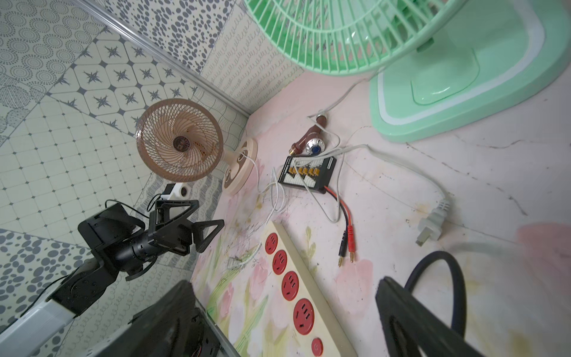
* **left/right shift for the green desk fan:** Right by 0.21 m.
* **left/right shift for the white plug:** Right by 0.14 m.
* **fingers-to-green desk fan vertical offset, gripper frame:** Up by 0.10 m.
